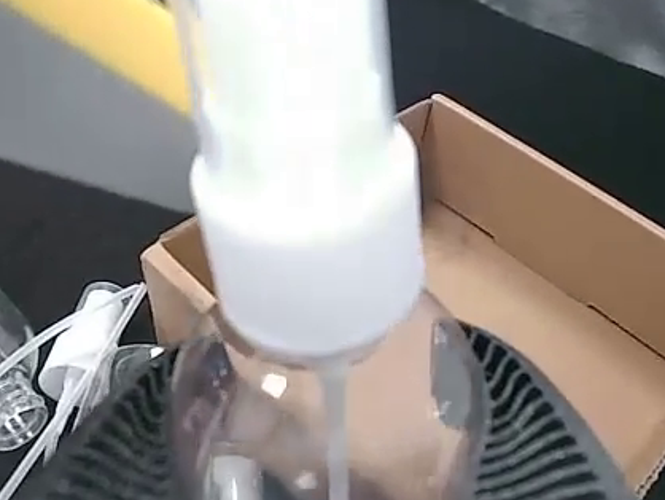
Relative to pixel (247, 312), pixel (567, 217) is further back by 7.3 inches.
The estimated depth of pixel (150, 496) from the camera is 3.6 inches.
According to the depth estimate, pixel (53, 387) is 9.6 inches from the camera.
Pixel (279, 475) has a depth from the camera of 3.8 inches.
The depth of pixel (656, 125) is 15.1 inches.
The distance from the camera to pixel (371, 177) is 3.3 inches.
